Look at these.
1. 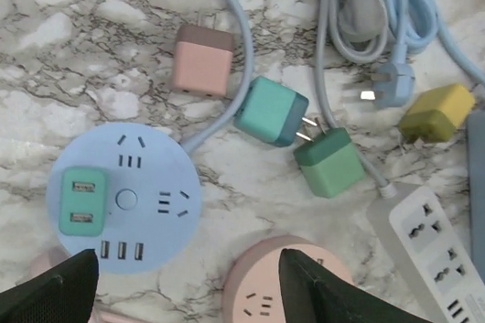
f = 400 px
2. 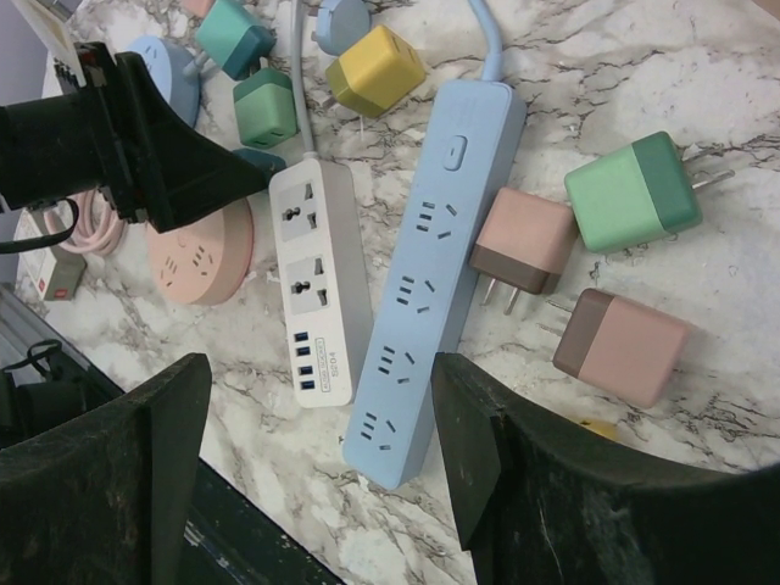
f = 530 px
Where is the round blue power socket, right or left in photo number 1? Left
